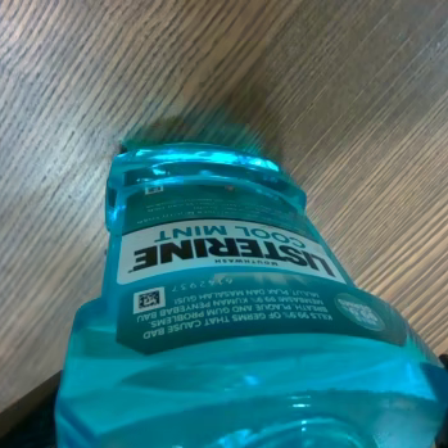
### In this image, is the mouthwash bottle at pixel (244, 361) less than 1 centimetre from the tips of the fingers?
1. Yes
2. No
2

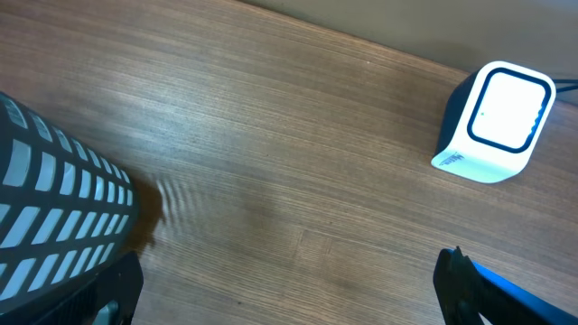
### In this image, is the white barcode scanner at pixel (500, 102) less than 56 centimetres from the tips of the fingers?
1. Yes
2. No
1

